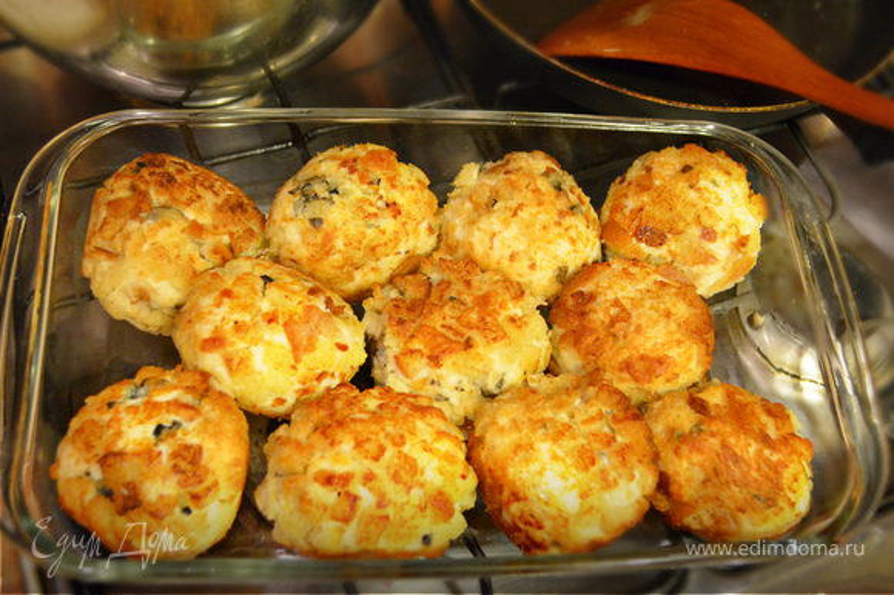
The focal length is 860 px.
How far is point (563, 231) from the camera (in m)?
0.327
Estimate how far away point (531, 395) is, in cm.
29.8
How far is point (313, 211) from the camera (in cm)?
31.3
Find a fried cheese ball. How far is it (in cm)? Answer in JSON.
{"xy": [367, 477], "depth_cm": 26.8}
